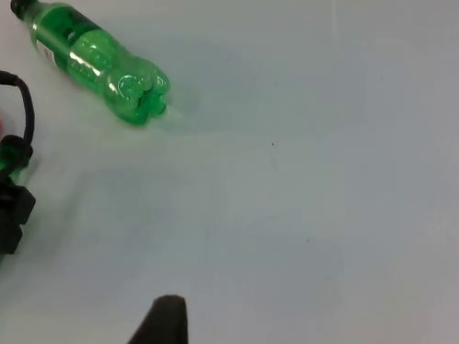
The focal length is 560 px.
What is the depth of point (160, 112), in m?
0.555
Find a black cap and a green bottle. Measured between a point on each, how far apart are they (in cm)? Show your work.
Black cap: at (21, 1), depth ≈ 63.5 cm
Green bottle: at (132, 85), depth ≈ 52.2 cm
Offset in the image plane ≈ 17.9 cm
Depth offset = 63.5 - 52.2 = 11.3 cm
Total distance = √(offset in the image plane² + depth offset²) = √(17.9² + 11.3²) = 21.2 cm
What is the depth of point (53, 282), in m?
0.447
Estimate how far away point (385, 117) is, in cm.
54.7
